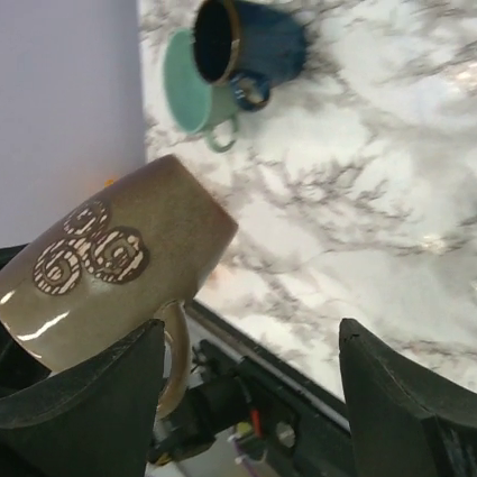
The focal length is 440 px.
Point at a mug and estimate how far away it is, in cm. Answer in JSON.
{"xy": [120, 264], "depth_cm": 15.9}
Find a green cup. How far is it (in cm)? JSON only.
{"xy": [194, 106], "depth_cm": 45.4}
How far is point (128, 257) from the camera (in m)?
0.160
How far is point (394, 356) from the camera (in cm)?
10.6
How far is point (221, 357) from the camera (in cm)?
59.3
